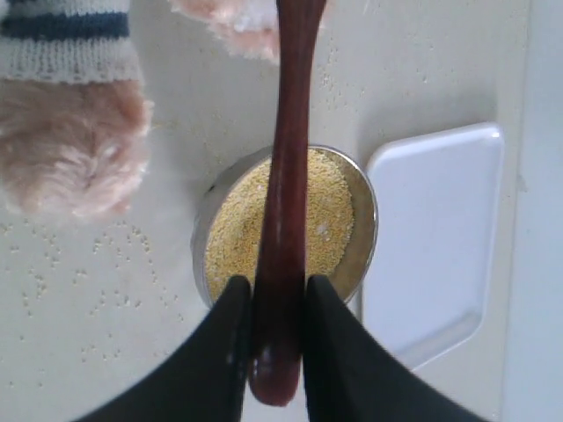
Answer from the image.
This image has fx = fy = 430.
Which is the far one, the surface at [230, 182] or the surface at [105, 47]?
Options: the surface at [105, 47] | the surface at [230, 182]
the surface at [230, 182]
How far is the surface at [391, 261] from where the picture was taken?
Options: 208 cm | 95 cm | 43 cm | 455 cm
43 cm
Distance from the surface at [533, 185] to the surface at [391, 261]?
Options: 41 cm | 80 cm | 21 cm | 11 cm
21 cm
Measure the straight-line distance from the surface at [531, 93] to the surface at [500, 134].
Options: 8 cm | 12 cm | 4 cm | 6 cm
6 cm
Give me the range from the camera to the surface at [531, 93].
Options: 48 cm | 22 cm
48 cm
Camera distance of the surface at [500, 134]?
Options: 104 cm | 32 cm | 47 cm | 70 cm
47 cm
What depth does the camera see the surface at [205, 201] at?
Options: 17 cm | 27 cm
27 cm
